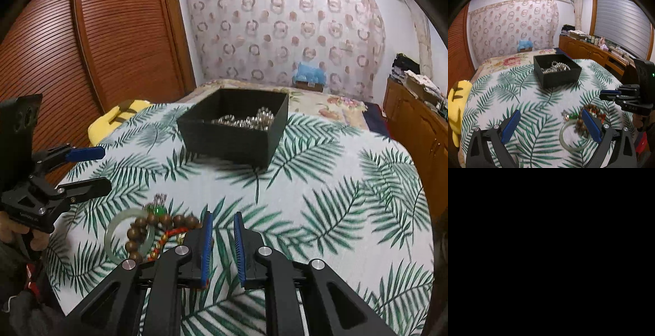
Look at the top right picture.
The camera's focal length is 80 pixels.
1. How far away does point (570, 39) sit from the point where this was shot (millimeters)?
About 1644 mm.
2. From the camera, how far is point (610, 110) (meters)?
About 0.188 m.
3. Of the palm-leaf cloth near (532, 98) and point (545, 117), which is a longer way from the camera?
The palm-leaf cloth near (532, 98).
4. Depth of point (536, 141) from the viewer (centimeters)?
About 13.0 cm.
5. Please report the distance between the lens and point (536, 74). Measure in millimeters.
About 288 mm.
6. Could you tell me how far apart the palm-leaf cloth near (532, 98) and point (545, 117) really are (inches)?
About 2.6 in.
